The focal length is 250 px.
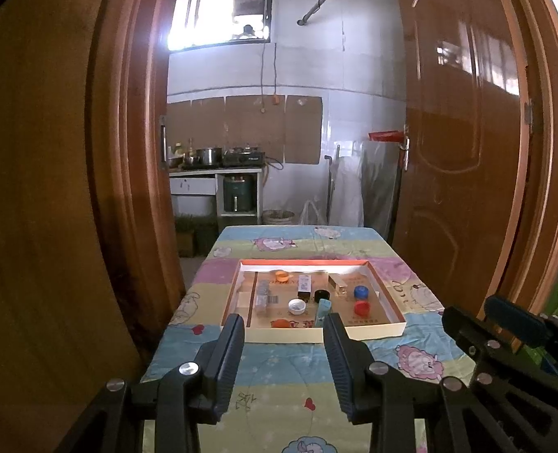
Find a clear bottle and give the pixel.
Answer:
(263, 296)

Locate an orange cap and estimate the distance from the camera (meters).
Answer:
[281,276], 0.535 meters

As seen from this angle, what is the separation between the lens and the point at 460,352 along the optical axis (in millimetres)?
305

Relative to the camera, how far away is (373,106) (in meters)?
2.150

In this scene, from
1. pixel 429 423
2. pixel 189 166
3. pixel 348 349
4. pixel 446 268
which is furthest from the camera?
pixel 189 166

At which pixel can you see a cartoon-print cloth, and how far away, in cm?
(289, 403), 25.5 cm

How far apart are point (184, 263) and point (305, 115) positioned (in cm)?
169.6

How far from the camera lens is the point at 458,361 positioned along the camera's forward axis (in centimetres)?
28.8

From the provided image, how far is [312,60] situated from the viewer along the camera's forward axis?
79.69 inches

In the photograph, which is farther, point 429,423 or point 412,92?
point 412,92

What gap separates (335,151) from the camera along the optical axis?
229.7 cm

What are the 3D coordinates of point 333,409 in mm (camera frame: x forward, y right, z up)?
(244, 66, -220)

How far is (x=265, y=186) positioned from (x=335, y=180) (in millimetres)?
814

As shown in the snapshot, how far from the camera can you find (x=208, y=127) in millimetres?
2221

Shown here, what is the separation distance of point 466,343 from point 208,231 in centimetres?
212.6

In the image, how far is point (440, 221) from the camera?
2.818ft

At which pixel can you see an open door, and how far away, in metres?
(453,173), 0.750 metres

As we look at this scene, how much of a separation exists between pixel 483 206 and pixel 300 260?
1.943 ft

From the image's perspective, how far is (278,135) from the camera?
7.379ft

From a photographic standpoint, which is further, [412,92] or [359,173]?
[359,173]

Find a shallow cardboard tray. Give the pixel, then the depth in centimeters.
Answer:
[387, 300], 43.3 centimeters

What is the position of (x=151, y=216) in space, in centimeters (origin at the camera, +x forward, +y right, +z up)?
(37.3, -20.7, 2.0)
